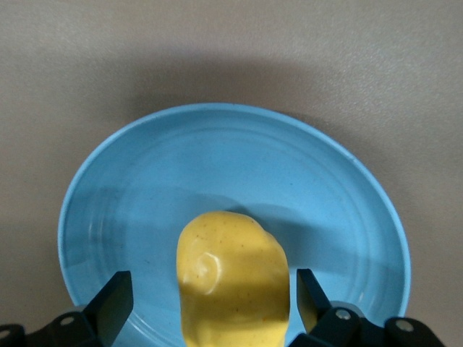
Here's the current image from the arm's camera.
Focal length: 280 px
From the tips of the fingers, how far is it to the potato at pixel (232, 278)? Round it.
The distance separating the potato at pixel (232, 278) from the fingertips is 0.03 metres.
